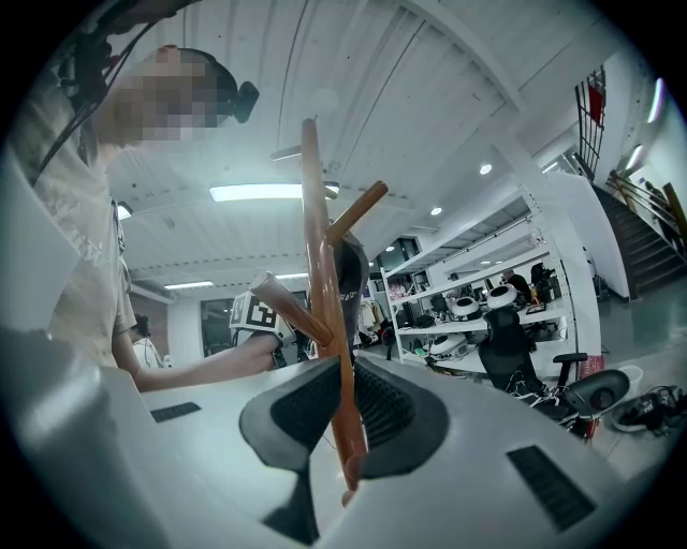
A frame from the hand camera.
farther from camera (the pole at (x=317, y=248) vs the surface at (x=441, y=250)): The surface at (x=441, y=250)
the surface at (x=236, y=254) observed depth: 2.85 metres
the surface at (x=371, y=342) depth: 5.22 metres
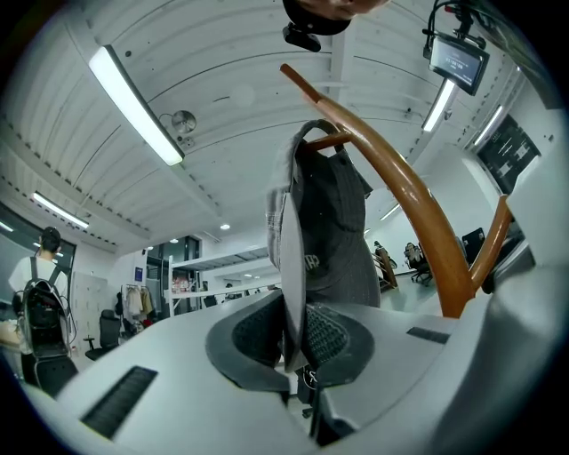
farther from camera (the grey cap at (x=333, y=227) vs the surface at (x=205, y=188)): The surface at (x=205, y=188)
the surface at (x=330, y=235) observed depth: 0.16 metres
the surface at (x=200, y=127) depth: 1.07 metres
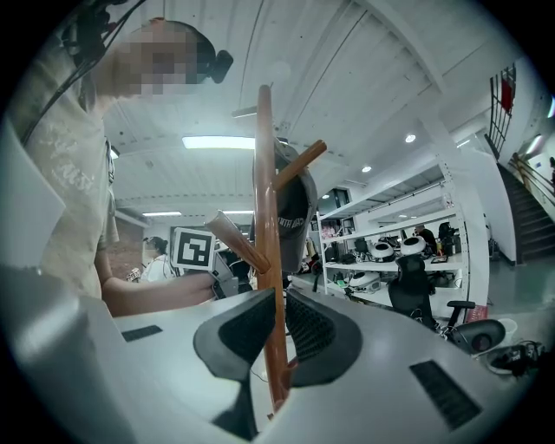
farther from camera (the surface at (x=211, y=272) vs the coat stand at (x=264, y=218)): The surface at (x=211, y=272)
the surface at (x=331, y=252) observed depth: 2.36 metres
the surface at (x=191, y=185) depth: 2.58 metres
